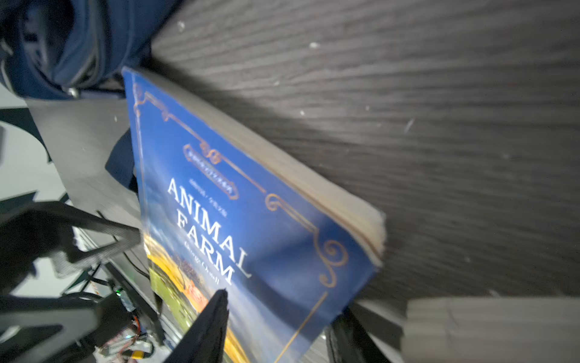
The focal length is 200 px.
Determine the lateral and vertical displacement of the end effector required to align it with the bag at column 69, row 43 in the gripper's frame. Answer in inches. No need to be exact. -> The gripper should go 4in left and 4in up.
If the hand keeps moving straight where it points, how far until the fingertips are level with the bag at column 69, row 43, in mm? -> About 50mm along the axis.
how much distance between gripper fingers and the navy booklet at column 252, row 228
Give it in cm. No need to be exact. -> About 4cm from the navy booklet at column 252, row 228.
